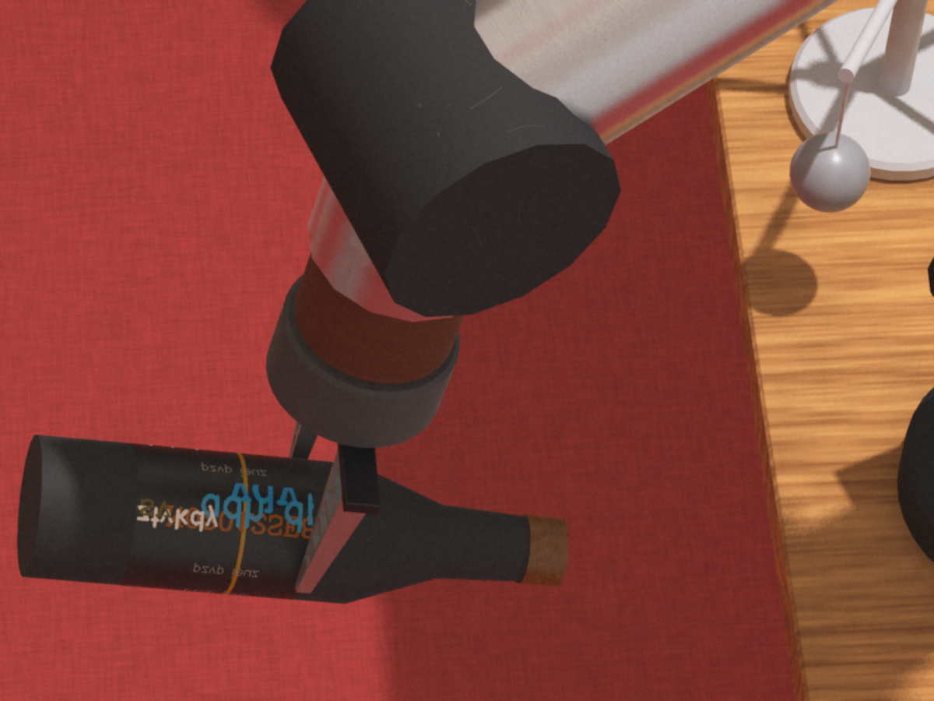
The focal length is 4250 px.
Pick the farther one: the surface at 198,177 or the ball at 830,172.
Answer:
The surface at 198,177
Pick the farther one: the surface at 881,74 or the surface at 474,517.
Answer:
The surface at 881,74
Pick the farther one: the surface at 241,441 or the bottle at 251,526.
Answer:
The surface at 241,441
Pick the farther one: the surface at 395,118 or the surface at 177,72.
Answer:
The surface at 177,72
